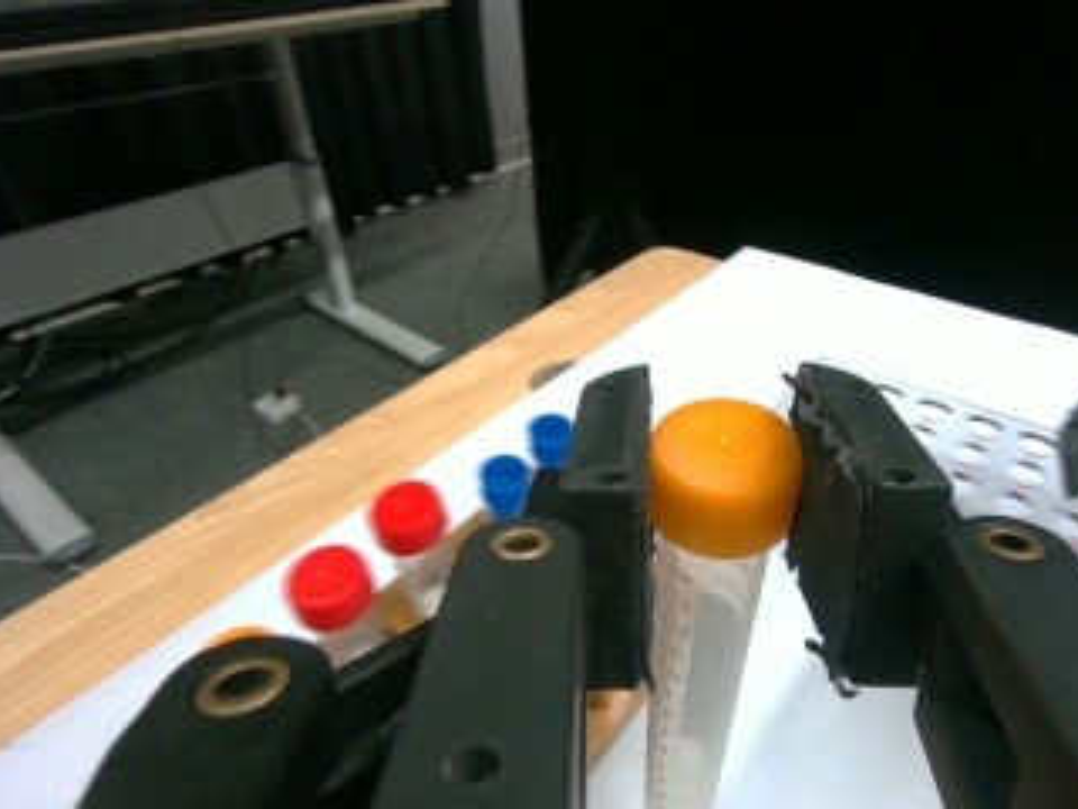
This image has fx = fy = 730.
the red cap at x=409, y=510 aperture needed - 20 millimetres
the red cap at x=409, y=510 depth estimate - 207 millimetres
